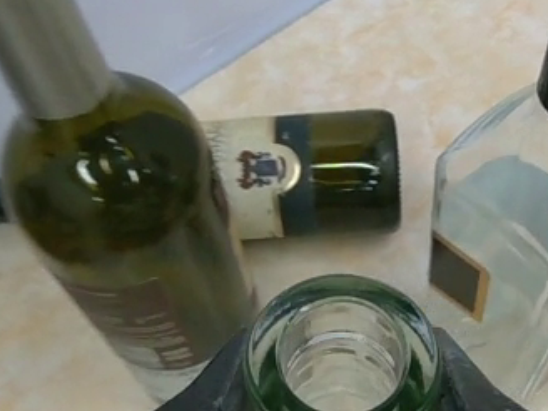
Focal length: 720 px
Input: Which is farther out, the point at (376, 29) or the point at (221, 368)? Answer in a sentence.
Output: Out of the point at (376, 29) and the point at (221, 368), the one further from the camera is the point at (376, 29).
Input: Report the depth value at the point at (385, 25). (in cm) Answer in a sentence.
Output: Along the camera's viewing axis, the point at (385, 25) is 55 centimetres out.
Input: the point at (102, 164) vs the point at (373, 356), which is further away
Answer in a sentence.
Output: Checking the point at (102, 164) against the point at (373, 356), the farther from the camera turns out to be the point at (102, 164).
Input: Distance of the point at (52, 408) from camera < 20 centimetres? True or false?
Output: false
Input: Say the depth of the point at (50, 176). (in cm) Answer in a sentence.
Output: Along the camera's viewing axis, the point at (50, 176) is 24 centimetres out.
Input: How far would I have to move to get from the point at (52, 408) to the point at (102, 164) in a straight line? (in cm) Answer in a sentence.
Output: Going straight from the point at (52, 408) to the point at (102, 164) covers 23 centimetres.
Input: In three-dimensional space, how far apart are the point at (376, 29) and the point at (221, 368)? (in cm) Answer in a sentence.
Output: The 3D distance between the point at (376, 29) and the point at (221, 368) comes to 47 centimetres.
